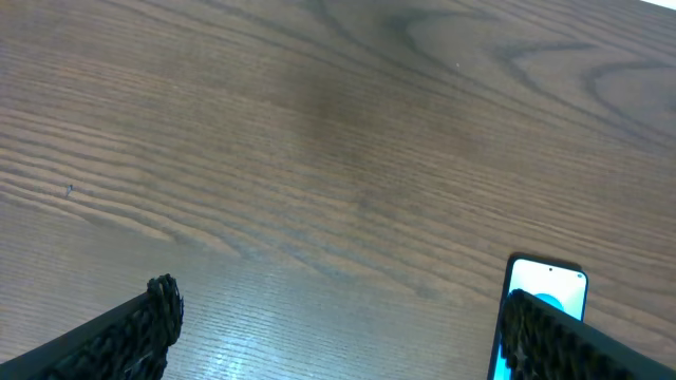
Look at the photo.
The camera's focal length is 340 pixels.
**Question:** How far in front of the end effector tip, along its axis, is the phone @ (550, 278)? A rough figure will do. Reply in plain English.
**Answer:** Along the gripper's pointing direction, the phone @ (550, 278) lies ahead of the fingertips by 0.18 m.

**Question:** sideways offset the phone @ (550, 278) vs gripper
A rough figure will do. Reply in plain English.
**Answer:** Laterally, the phone @ (550, 278) lies away from the gripper tips by 0.20 m right.

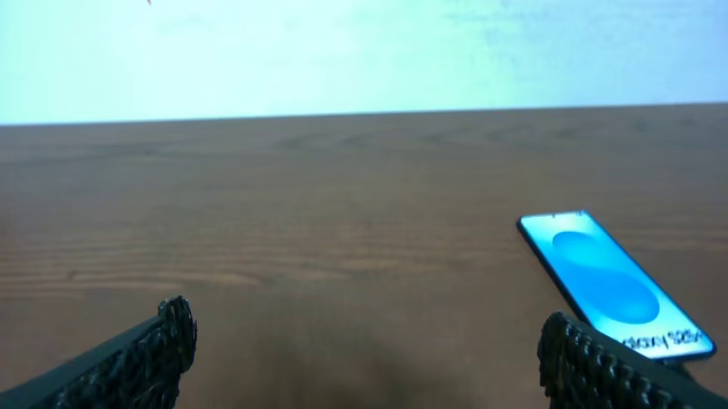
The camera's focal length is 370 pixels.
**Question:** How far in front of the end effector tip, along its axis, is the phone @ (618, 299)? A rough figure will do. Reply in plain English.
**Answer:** Along the gripper's pointing direction, the phone @ (618, 299) lies ahead of the fingertips by 0.15 m.

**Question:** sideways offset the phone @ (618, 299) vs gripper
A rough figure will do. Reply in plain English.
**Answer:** Laterally, the phone @ (618, 299) lies away from the gripper tips by 0.20 m right.

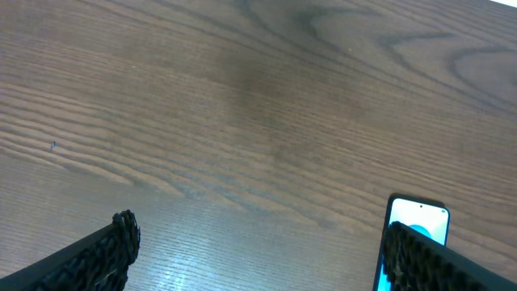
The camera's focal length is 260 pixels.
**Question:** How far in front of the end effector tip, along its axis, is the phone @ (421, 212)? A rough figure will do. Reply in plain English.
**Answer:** Along the gripper's pointing direction, the phone @ (421, 212) lies ahead of the fingertips by 0.18 m.

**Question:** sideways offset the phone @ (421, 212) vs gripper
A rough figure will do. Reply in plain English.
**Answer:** Laterally, the phone @ (421, 212) lies away from the gripper tips by 0.20 m right.

